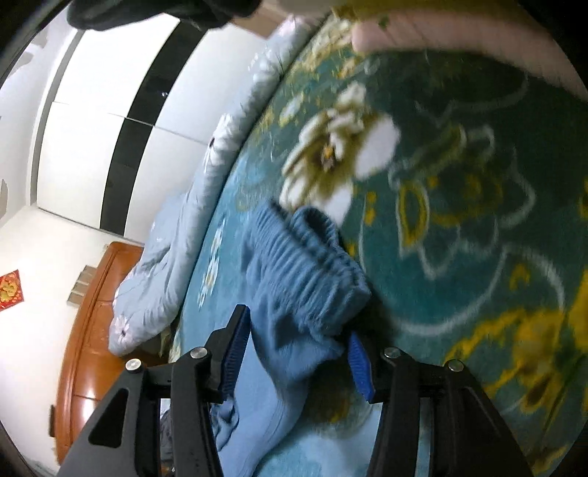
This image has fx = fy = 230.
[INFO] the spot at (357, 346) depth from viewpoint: 8.7 centimeters
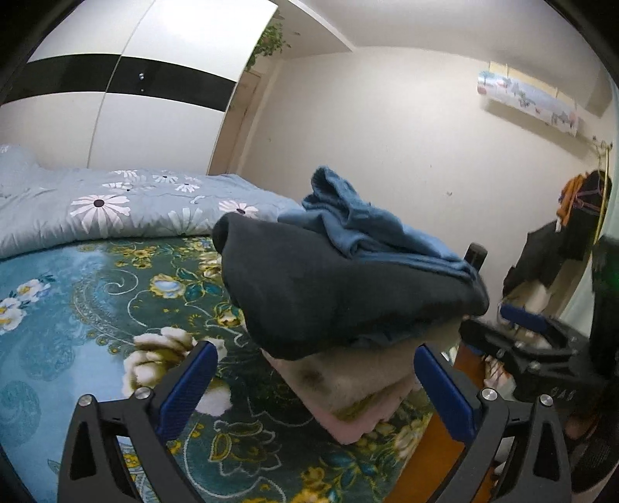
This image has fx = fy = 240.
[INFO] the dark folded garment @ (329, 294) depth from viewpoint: 17.8 centimeters
